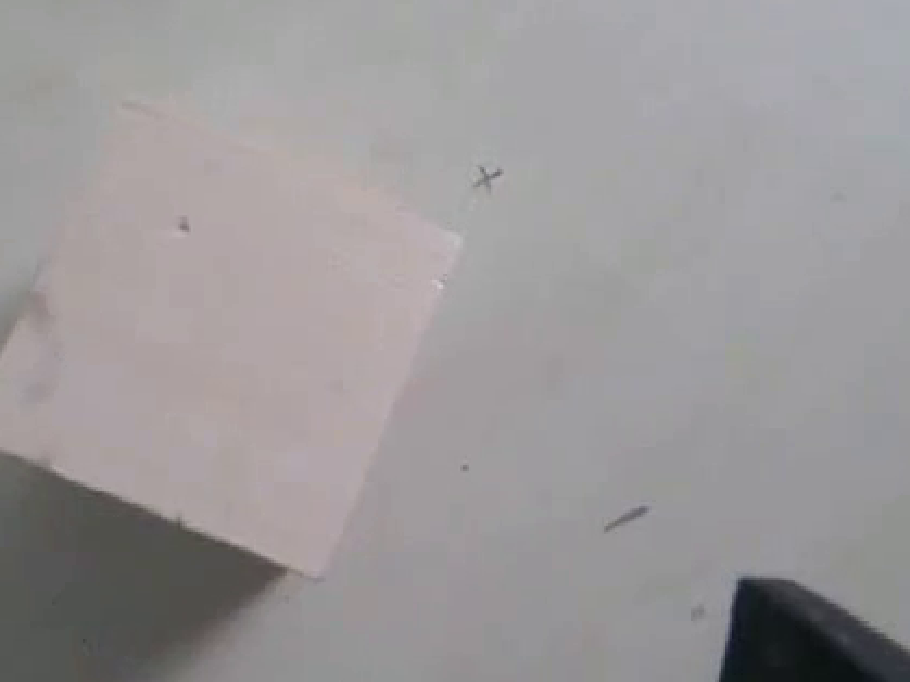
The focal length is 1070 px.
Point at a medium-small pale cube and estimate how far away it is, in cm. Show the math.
Location: (209, 352)
Endpoints: (142, 507), (288, 161)
Span in the image = sqrt((288 - 142)^2 + (507 - 161)^2) = 376 px
Physical span ≈ 7.9 cm
Depth = focal length * physical span / span in the image = 1070 * 7.9 / 376 = 22.5 cm
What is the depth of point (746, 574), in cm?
30.4
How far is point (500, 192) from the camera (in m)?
0.31
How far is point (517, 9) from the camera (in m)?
0.32
